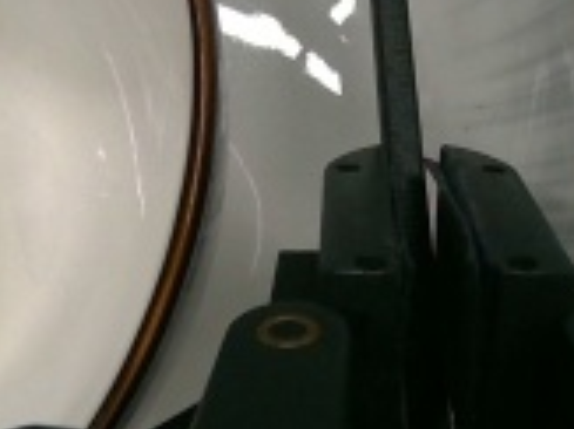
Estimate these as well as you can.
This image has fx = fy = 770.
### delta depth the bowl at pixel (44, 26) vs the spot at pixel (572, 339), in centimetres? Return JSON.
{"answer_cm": 5.4}

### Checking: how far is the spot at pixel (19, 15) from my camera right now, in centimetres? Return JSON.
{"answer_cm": 12.4}

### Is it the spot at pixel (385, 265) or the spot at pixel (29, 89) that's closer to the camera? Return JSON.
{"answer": "spot at pixel (385, 265)"}

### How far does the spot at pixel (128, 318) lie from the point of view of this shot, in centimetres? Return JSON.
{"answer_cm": 12.4}

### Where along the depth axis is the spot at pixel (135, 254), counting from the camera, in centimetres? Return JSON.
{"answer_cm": 12.5}

